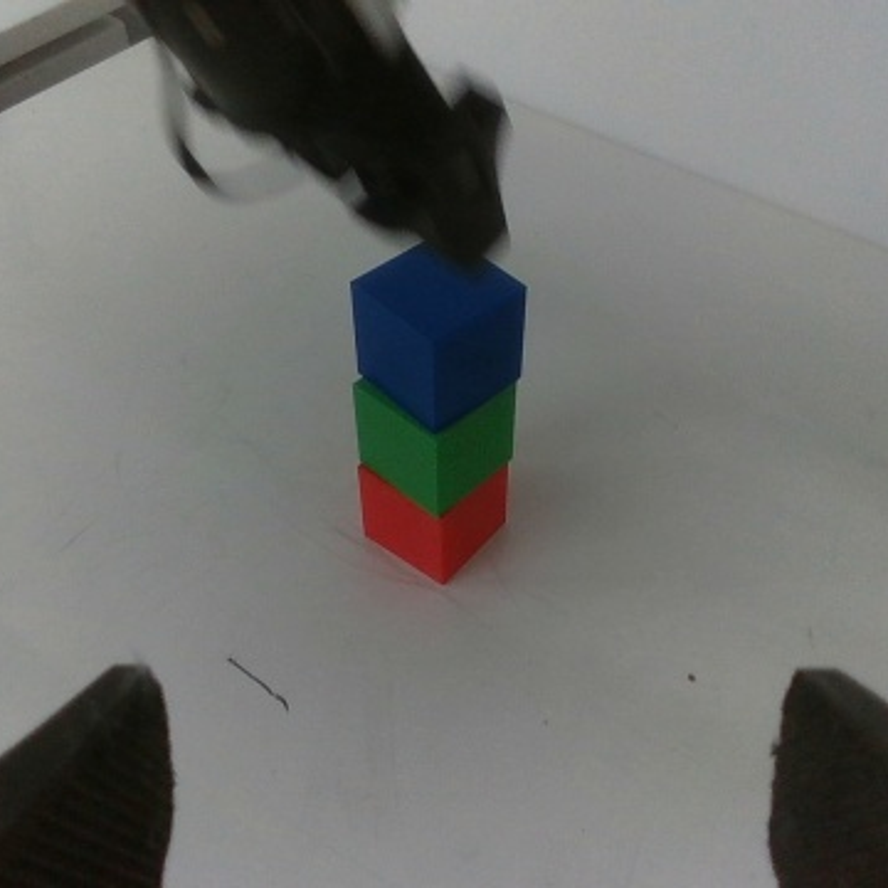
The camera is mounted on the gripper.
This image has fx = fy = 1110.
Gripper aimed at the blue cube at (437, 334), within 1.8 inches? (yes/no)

yes

